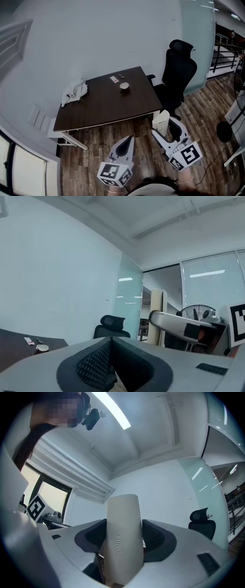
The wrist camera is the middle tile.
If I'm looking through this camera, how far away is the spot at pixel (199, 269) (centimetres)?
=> It's roughly 182.2cm from the lens.
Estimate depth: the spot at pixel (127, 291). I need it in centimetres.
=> That's 218.3cm.
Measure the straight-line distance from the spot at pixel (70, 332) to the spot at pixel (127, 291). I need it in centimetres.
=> ~145.6cm
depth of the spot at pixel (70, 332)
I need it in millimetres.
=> The camera is 1177mm from the spot at pixel (70, 332).
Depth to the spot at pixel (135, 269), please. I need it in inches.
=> Looks like 95.8in.
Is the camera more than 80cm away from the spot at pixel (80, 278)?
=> Yes.
